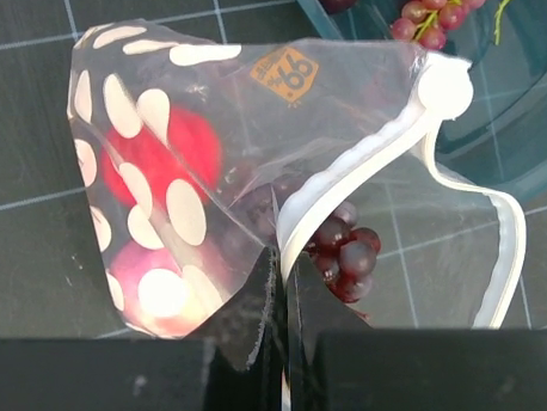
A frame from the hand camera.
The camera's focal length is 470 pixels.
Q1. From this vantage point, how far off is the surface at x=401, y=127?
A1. 143 millimeters

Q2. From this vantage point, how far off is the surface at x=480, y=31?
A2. 394 millimeters

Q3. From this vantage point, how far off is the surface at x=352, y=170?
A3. 130 millimeters

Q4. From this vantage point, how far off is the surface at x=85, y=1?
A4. 338 millimeters

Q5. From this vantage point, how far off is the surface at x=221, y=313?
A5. 96 millimeters

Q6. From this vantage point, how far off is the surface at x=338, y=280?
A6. 274 millimeters

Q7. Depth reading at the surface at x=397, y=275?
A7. 388 millimeters

